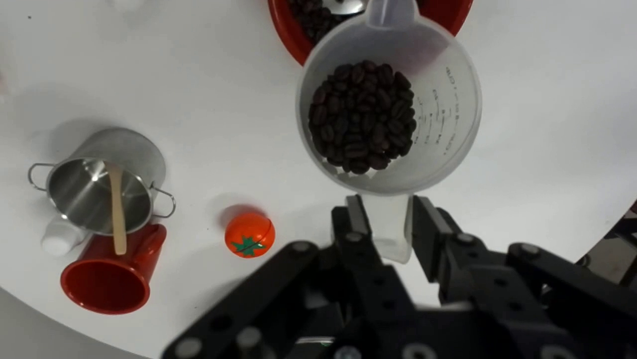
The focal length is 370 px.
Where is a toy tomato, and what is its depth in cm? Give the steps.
Location: (249, 234)
Endpoints: (224, 234), (275, 234)
Apparent size = 275 - 224 = 51 px
Physical size ≈ 6.1 cm
Depth = focal length × physical size / apparent size = 370 × 6.1 / 51 = 44.3 cm
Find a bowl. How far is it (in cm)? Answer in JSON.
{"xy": [287, 33], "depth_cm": 28.6}
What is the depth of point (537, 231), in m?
0.519
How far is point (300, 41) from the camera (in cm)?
30.5
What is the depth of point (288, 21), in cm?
29.0
